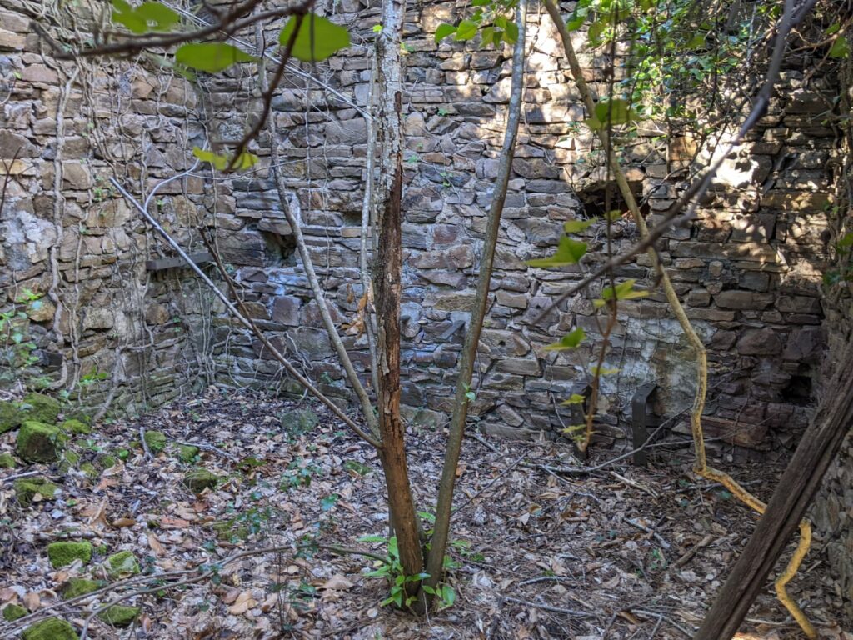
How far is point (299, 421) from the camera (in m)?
4.24
